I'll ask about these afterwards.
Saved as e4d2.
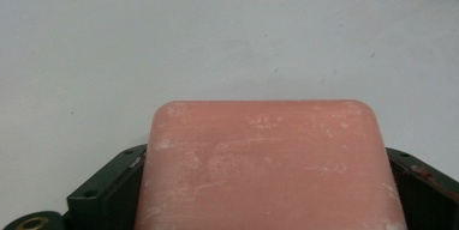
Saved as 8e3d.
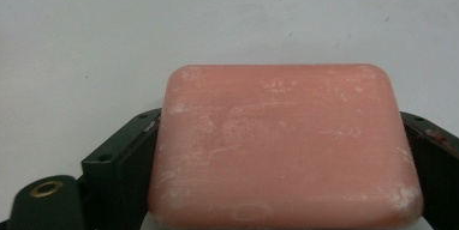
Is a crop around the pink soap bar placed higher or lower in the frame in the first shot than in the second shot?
lower

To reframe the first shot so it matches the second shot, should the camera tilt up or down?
down

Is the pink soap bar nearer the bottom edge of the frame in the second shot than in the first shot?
no

